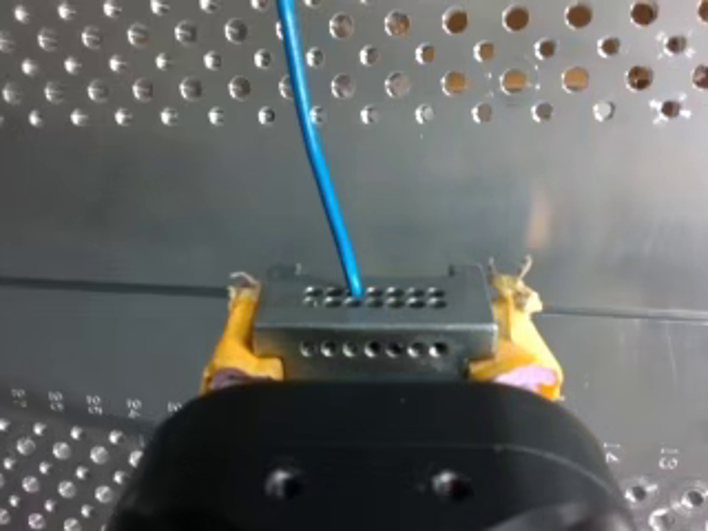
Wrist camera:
Order the spot at 140,483 and the spot at 344,295 by distance to the camera: which is closest? The spot at 140,483, I think.
How far does the spot at 182,496 lie from the point of view of this shot? Around 75 mm.
depth from camera for the spot at 653,288 Approximately 245 mm.
Estimate how far from the lens the spot at 454,328 is. 117 mm or so.
The spot at 299,326 and the spot at 337,164: which is further from the camera? the spot at 337,164
Between the spot at 454,328 and the spot at 344,295, what's the distance? That's roughly 23 mm.
